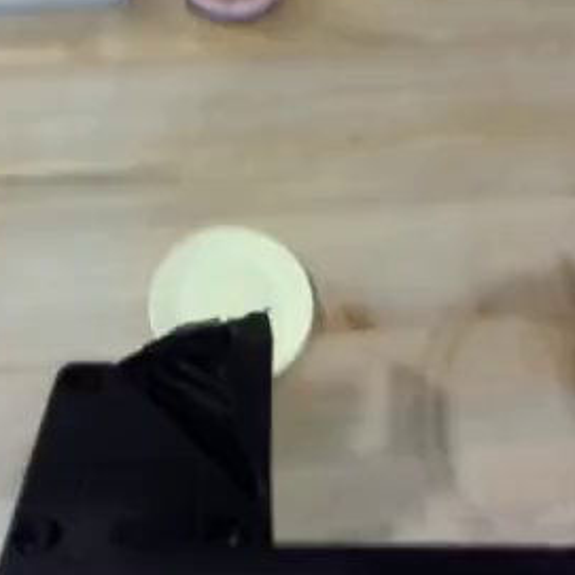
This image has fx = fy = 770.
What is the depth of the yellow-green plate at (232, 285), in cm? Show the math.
Actual size ~ 11.9 cm
Opposite edges: (158, 268), (318, 320)
Size in the image = sqrt((318 - 158)**2 + (320 - 268)**2) = 168 px
Depth = focal length * actual size / size in the image = 770 * 11.9 / 168 = 54.5 cm
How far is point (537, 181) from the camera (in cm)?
58.9
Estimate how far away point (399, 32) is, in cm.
60.9
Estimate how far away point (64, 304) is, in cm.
54.3
